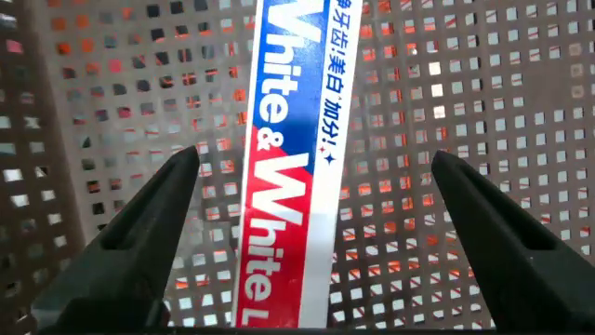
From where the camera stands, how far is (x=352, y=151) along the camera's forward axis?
156mm

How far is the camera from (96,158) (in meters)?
0.147

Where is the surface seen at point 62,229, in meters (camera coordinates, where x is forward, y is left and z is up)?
(0.142, 0.109, -0.029)

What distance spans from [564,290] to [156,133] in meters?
0.154

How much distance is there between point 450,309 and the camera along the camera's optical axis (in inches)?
6.68

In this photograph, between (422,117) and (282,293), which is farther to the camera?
(422,117)

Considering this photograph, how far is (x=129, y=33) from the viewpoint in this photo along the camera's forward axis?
0.467 feet

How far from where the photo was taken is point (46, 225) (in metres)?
0.135

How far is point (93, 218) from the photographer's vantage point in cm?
15.0

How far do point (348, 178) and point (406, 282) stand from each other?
6.7 centimetres

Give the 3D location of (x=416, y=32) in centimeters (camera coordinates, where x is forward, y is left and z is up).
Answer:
(15.4, -6.0, 6.8)

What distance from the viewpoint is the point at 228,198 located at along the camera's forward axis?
0.501 feet

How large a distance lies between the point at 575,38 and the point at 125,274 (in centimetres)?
22.2

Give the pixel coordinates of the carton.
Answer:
[278,140]

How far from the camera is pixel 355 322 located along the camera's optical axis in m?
0.167
